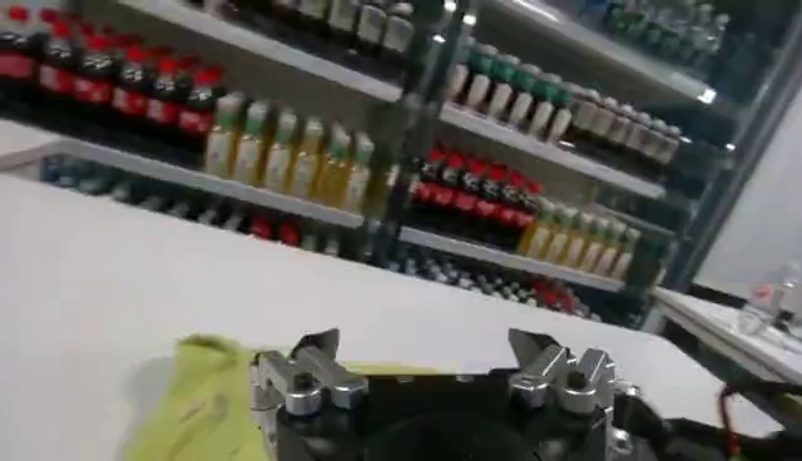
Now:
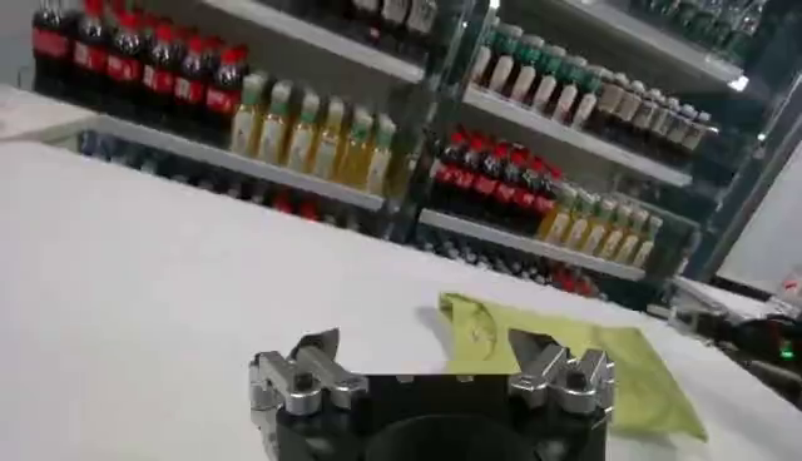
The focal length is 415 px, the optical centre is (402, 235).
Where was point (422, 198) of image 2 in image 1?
[402, 216]
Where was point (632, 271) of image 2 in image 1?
[612, 282]
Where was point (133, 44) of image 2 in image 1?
[103, 65]
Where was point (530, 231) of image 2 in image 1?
[511, 246]
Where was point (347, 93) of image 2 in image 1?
[325, 112]
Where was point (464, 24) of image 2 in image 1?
[439, 43]
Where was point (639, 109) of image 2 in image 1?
[613, 124]
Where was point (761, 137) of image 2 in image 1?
[730, 148]
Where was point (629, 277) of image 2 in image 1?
[610, 288]
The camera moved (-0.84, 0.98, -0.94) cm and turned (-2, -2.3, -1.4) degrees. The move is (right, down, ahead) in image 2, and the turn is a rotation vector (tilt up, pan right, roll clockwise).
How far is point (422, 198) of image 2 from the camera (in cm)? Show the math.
Match in image 1: (402, 216)
Lens distortion: small
Corrected for the turn = (402, 216) rotated by (2, 2.3, 1.4) degrees = (419, 202)
Disparity in y = 202 − 198 = 4 px, too small to triangulate
Depth ≈ 110.3 cm
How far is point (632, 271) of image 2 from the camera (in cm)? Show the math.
Match in image 1: (612, 282)
Lens distortion: small
Corrected for the turn = (612, 282) rotated by (2, 2.3, 1.4) degrees = (631, 274)
Disparity in y = 274 − 271 = 3 px, too small to triangulate
Depth ≈ 143.1 cm
